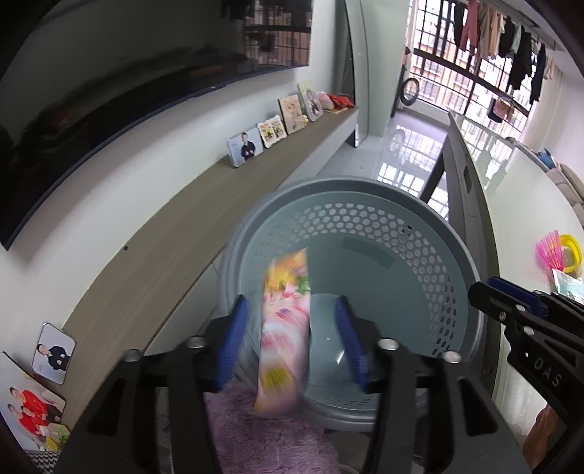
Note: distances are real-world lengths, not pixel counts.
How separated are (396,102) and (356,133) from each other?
4.566 ft

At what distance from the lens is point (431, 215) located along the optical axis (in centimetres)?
22.9

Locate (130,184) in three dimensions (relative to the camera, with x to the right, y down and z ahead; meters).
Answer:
(-0.482, -0.179, 0.532)

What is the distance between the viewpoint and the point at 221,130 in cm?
77.6

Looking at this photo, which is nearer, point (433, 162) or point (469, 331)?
point (469, 331)

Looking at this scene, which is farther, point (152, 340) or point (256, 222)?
point (152, 340)

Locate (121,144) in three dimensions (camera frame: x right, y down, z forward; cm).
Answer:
(-46.9, -27.4, 44.2)

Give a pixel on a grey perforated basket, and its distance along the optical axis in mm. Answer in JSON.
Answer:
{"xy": [365, 189], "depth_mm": 261}

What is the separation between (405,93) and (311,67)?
83.80 inches

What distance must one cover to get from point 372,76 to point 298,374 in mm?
2250

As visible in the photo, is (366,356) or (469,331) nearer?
(366,356)

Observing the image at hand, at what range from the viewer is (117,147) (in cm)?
43.6

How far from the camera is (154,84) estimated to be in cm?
37.9

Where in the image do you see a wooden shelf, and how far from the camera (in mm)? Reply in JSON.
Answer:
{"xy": [183, 233], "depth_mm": 613}

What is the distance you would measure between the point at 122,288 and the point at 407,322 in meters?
0.673

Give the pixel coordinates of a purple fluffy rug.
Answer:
(263, 434)

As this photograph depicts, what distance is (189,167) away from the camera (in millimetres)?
727

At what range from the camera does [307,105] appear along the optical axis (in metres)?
1.085

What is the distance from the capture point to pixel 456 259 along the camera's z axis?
20.6cm

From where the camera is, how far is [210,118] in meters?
0.695

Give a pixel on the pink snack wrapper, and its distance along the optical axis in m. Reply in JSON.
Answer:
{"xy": [285, 335], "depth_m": 0.114}
